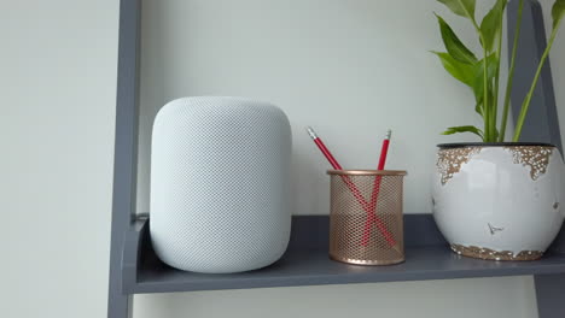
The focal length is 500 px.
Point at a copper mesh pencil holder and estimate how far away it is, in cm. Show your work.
Position in the image: (366, 217)
Edge pixels: (363, 170), (368, 264)
Apparent size = sqrt((368 - 363)**2 + (264 - 170)**2) = 94 px
Real size ~ 9.9 cm
Depth = focal length * real size / apparent size = 500 * 9.9 / 94 = 52.7 cm
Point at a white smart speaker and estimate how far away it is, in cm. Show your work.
Position in the image: (220, 184)
Edge pixels: (217, 272), (221, 98)
Apparent size = sqrt((221 - 217)**2 + (272 - 98)**2) = 174 px
Real size ~ 15.7 cm
Depth = focal length * real size / apparent size = 500 * 15.7 / 174 = 45.1 cm
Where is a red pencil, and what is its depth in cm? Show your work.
Position in the image: (353, 188)
Edge pixels: (308, 127), (394, 245)
Apparent size = sqrt((394 - 308)**2 + (245 - 127)**2) = 146 px
Real size ~ 15.3 cm
Depth = focal length * real size / apparent size = 500 * 15.3 / 146 = 52.4 cm
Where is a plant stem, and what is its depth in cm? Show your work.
Position in the image: (496, 81)
Edge pixels: (493, 140), (501, 18)
Apparent size = sqrt((501 - 493)**2 + (140 - 18)**2) = 122 px
Real size ~ 14.1 cm
Depth = focal length * real size / apparent size = 500 * 14.1 / 122 = 57.8 cm
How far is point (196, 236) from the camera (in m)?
0.443
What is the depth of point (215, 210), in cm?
44.2
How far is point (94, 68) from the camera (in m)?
0.569
